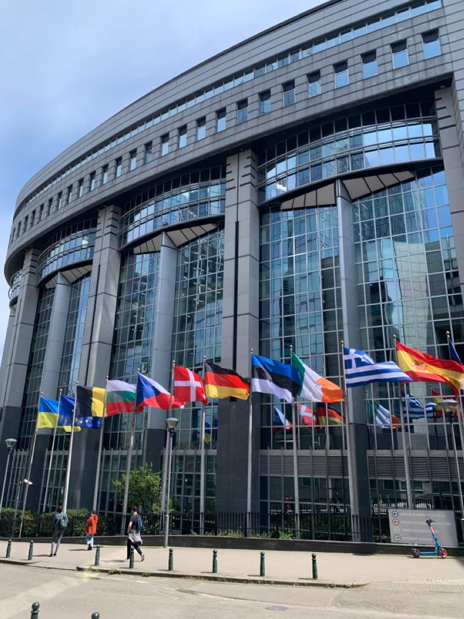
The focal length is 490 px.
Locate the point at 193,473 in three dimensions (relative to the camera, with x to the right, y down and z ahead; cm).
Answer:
(-278, 1184, 3543)

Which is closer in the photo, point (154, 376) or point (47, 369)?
point (154, 376)

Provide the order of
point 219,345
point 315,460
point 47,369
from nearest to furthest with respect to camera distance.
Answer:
point 315,460, point 219,345, point 47,369

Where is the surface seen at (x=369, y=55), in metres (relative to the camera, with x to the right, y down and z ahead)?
(9.81, -18.19, 34.83)

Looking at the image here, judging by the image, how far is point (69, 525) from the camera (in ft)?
93.3

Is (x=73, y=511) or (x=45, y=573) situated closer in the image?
(x=45, y=573)

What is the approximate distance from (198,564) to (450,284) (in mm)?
22421

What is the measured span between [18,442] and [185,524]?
27.2 m

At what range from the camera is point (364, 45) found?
3482 cm

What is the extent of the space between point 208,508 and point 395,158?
89.5ft

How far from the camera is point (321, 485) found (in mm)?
30653

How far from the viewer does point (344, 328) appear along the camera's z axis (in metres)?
31.8

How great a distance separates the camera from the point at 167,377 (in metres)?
40.2

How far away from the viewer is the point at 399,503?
28.7 m

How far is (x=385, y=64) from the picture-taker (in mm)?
33563

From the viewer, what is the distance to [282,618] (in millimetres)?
10719

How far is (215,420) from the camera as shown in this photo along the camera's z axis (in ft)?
120

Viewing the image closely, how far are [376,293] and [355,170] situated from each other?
871 cm

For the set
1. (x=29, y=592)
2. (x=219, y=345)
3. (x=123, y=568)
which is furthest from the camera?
(x=219, y=345)

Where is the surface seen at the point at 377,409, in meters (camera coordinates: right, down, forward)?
(9.09, 6.22, 30.61)

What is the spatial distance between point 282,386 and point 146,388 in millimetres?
7152

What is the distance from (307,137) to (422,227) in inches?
459
